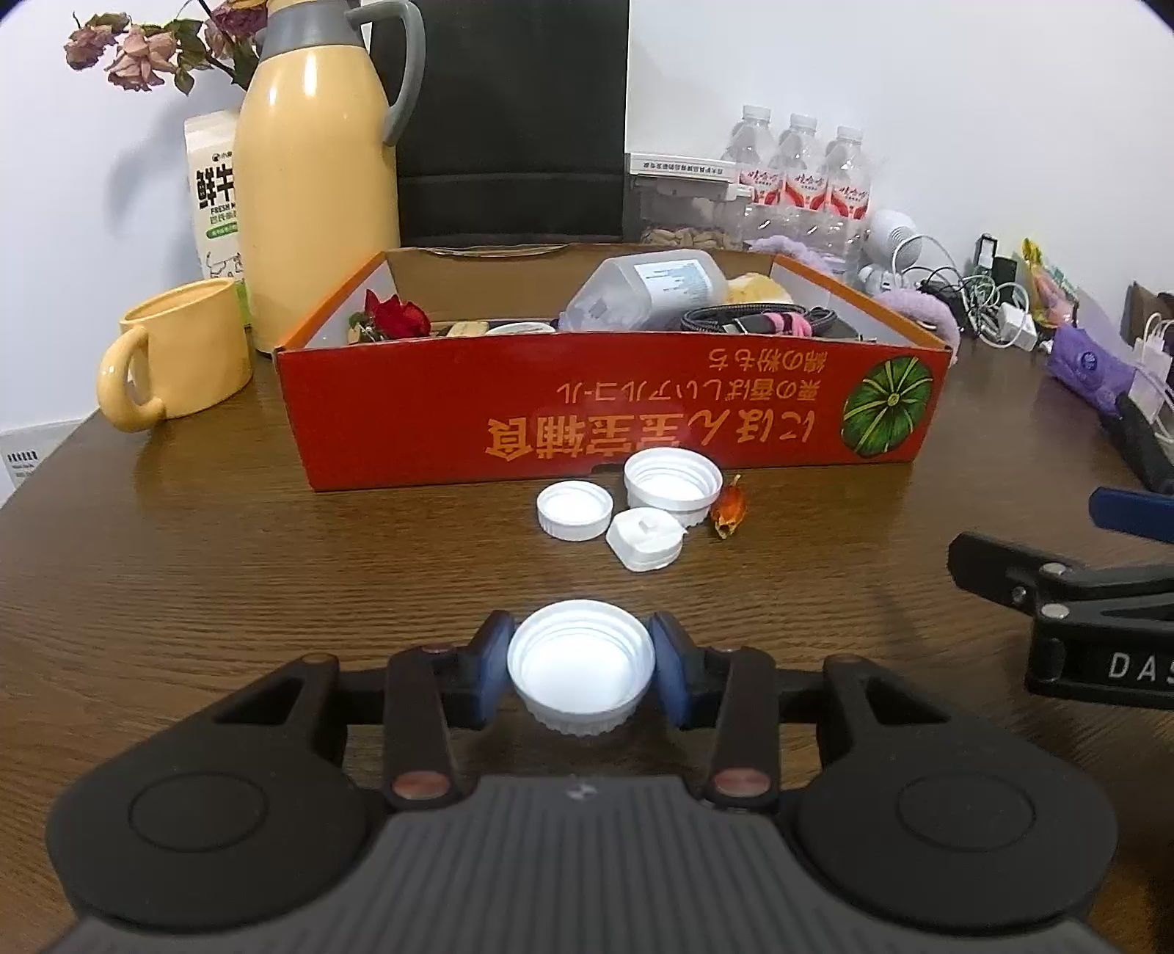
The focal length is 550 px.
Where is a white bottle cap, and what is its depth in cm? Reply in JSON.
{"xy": [580, 665], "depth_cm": 13.2}
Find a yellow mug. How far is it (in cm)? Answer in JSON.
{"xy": [172, 359], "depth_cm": 27.8}
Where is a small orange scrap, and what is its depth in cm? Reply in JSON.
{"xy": [730, 505], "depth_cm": 21.8}
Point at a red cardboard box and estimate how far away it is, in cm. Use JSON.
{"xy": [587, 425], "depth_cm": 23.2}
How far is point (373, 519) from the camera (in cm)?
22.0
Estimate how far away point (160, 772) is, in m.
0.048
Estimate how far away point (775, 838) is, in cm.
4.9
